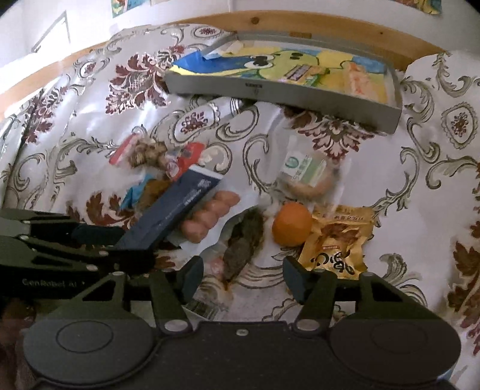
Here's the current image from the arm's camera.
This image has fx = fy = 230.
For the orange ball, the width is 3.2 centimeters.
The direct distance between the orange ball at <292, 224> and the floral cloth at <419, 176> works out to 16.4 centimeters.
